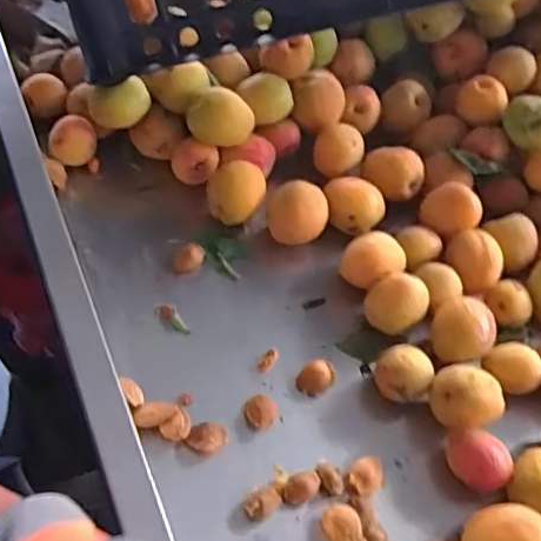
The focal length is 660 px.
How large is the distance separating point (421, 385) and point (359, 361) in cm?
5.2

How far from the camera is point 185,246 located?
0.52m

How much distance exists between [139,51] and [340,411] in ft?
1.02

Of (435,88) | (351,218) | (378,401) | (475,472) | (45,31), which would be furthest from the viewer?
(435,88)

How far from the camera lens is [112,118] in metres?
0.54

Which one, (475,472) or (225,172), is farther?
(225,172)

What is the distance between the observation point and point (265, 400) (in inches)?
18.03

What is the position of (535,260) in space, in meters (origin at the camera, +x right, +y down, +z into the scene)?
(0.207, -0.006, 0.557)

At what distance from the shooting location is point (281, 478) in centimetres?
43.3

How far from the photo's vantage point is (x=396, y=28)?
0.64 meters

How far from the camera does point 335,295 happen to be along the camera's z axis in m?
0.54

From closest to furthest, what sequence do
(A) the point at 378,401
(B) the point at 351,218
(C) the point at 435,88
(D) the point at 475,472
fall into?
(D) the point at 475,472 < (A) the point at 378,401 < (B) the point at 351,218 < (C) the point at 435,88

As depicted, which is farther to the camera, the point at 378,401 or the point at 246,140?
the point at 246,140

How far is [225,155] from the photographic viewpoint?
56.6cm

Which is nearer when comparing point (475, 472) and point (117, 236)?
point (475, 472)

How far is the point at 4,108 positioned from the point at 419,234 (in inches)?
13.45

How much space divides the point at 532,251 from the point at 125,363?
33.4cm

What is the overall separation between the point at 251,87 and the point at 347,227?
14.7 cm

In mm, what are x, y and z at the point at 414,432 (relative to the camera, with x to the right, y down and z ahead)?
(103, 119, 491)

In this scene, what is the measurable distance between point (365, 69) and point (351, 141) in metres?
0.11

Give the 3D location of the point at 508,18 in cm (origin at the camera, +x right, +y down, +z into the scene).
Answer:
(21.0, -22.4, 64.0)

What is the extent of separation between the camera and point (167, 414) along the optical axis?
431 millimetres

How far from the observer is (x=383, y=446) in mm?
462
